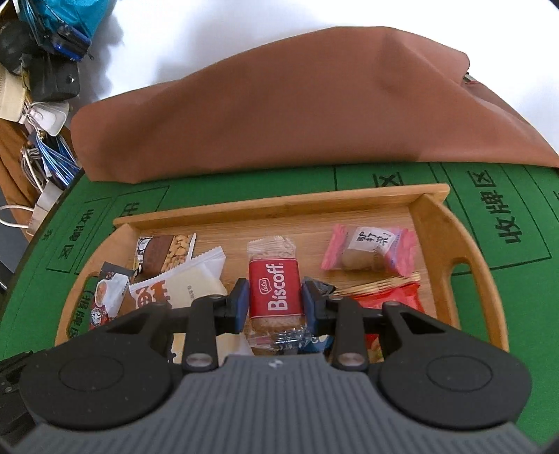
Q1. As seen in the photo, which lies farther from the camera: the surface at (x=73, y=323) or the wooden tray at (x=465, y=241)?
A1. surface at (x=73, y=323)

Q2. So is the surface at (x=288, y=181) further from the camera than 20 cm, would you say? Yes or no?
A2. yes

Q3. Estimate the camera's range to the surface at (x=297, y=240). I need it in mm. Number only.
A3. 229

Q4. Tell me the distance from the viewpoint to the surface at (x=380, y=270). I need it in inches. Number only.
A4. 6.9

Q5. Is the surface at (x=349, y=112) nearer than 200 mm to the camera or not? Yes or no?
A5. no

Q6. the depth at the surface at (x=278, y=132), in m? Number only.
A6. 0.313

